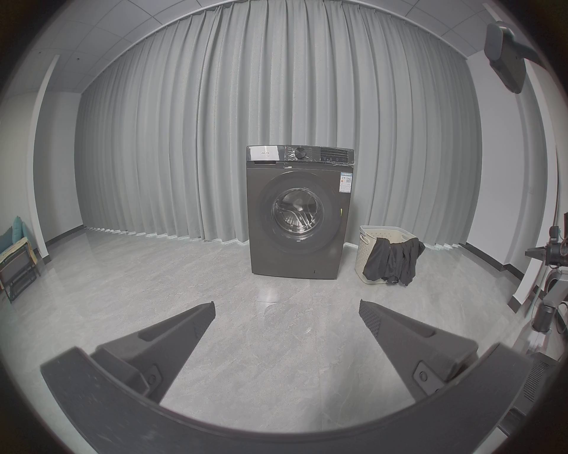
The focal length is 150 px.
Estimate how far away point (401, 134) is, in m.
1.130
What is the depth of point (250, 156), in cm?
79.4
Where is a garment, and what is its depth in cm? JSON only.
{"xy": [389, 262], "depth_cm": 83.5}
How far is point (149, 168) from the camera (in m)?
1.331
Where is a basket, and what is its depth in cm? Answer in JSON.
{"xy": [367, 241], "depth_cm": 92.9}
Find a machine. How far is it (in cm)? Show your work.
Location: (298, 188)
Endpoints: (248, 210), (348, 213)
Apparent span = sqrt((348 - 248)^2 + (213 - 210)^2) = 100 px
Physical span: about 58.8 cm
Distance from the camera = focal length * physical span / apparent span = 150 * 58.8 / 100 = 88.2 cm
